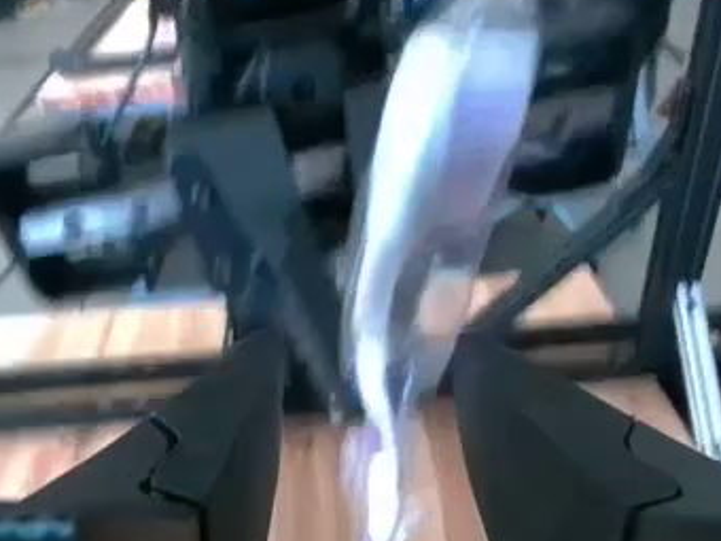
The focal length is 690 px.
Q1. What's the distance from my viewpoint to the spot at pixel 291,200?
A) 6.3 in B) 4.0 in C) 2.5 in D) 1.6 in
A1. A) 6.3 in

Q2. what is distance of the spot at pixel 304,225 to the camera
A) 6.2 in B) 13.5 in
A2. A) 6.2 in

Q3. So how far away from us is the spot at pixel 234,11 in this picture?
A) 23.1 in B) 3.7 in C) 6.8 in D) 12.5 in
A3. C) 6.8 in

